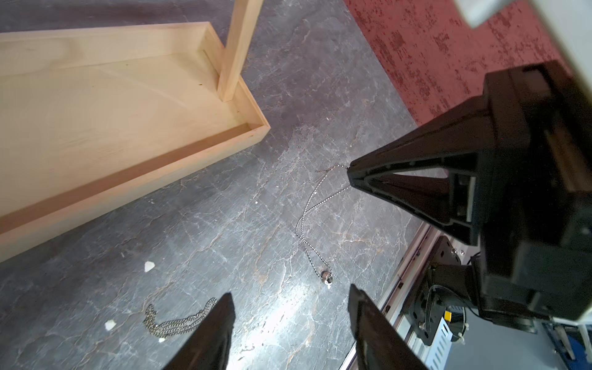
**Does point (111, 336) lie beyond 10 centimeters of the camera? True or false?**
true

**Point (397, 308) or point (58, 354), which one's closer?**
point (58, 354)

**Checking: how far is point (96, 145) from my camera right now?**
20.5 centimeters

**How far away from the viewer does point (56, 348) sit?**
16.1 centimeters

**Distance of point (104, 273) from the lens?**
18.5 centimeters

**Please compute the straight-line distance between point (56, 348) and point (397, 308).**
40.1 centimeters

